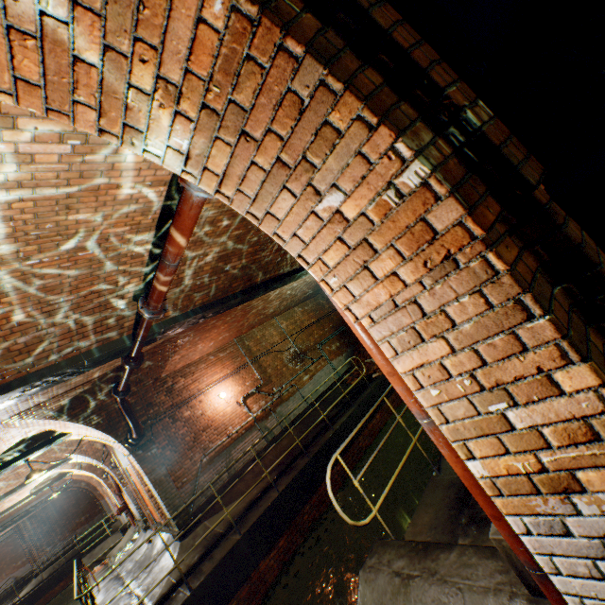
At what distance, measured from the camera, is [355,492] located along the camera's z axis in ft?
28.8

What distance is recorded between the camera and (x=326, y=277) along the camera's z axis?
147cm

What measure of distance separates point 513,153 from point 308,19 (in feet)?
3.03

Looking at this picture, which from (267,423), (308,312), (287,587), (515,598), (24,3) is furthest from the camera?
(308,312)

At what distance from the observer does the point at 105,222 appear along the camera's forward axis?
3.14 m

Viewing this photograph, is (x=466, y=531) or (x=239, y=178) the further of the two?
(x=466, y=531)

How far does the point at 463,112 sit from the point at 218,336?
400 inches

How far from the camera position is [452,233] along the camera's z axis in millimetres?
1077

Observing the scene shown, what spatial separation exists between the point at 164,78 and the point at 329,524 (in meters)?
9.60

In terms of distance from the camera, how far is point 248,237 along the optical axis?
18.0 ft

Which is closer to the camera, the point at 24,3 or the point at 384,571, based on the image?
the point at 24,3

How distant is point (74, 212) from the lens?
9.16 ft

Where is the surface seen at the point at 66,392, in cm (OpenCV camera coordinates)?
(-512, 196, 656)

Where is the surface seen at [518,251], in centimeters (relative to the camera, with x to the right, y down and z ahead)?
(85, -20, 119)

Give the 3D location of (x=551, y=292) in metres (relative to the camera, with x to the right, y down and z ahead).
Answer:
(0.95, -0.04, 1.15)

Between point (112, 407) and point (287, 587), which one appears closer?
point (287, 587)

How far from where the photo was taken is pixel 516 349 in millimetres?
1103

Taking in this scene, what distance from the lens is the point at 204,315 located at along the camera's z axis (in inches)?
246

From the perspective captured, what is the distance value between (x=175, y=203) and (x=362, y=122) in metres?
3.06

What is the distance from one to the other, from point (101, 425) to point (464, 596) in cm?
833

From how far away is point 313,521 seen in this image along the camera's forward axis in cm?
774

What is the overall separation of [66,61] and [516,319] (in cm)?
178

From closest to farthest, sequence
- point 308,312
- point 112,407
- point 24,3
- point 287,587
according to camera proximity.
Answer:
point 24,3 → point 287,587 → point 112,407 → point 308,312
